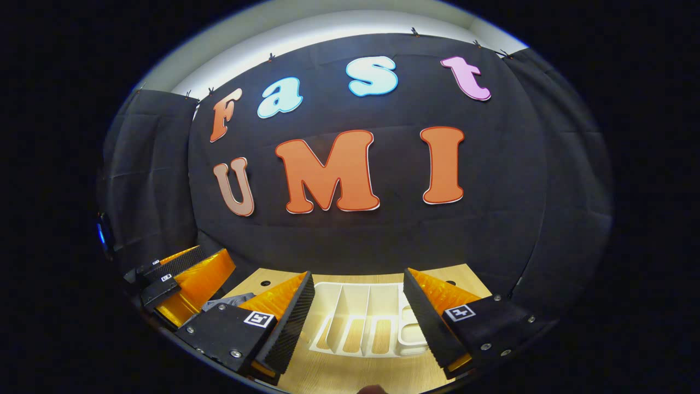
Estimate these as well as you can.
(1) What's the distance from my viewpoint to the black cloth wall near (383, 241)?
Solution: approximately 63.9 centimetres
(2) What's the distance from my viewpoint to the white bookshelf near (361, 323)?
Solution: approximately 43.4 centimetres
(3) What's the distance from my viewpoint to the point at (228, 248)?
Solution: approximately 82.5 centimetres
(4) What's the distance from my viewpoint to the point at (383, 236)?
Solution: approximately 63.1 centimetres
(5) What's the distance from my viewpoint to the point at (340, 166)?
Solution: approximately 56.5 centimetres
